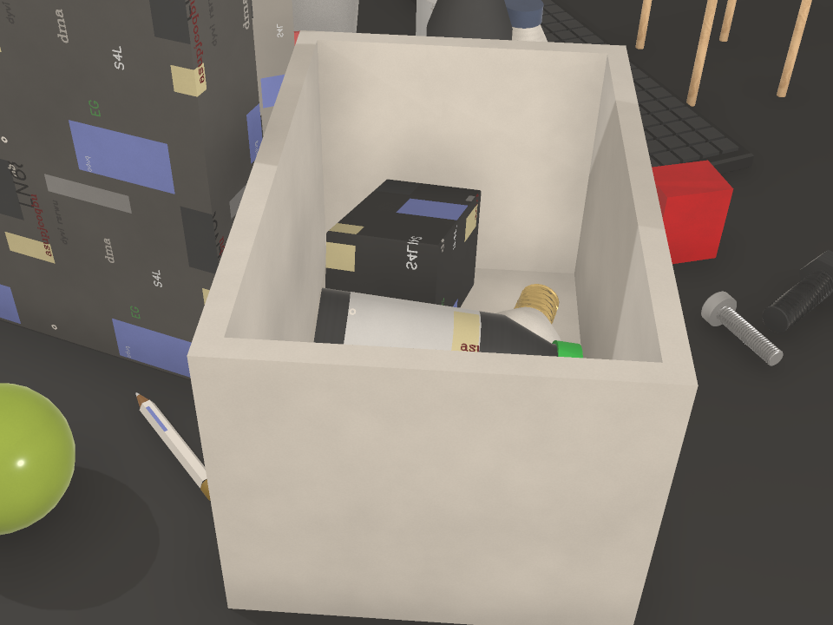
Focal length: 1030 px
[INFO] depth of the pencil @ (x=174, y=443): 0.59 m.
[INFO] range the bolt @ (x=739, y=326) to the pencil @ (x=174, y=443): 0.36 m.
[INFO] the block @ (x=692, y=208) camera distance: 0.72 m.
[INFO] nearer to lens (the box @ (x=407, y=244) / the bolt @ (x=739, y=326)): The box.
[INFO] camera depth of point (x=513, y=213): 0.70 m.
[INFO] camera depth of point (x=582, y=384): 0.40 m.
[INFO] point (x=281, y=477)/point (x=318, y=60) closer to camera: Point (x=281, y=477).
